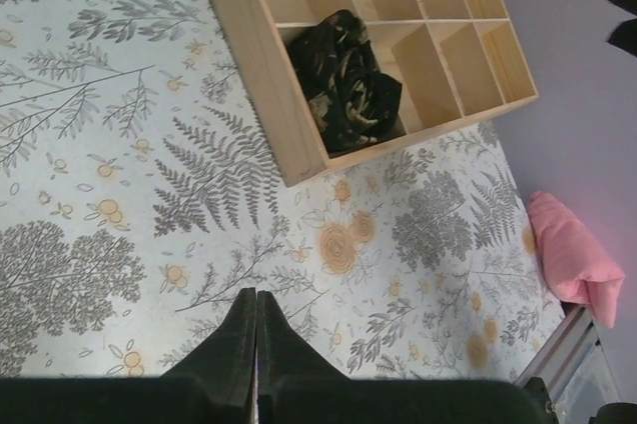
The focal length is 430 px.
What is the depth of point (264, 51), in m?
0.325
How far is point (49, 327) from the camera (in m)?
0.238
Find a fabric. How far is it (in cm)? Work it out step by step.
Location: (583, 274)
Opposite edges: (528, 211), (615, 313)
Size in the image = sqrt((615 - 528)^2 + (313 - 211)^2) = 134 px
Physical size ≈ 18.2 cm
Depth = focal length * physical size / size in the image = 430 * 18.2 / 134 = 58.4 cm
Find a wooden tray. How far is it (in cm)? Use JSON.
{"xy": [462, 35], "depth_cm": 51.8}
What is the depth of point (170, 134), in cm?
30.6
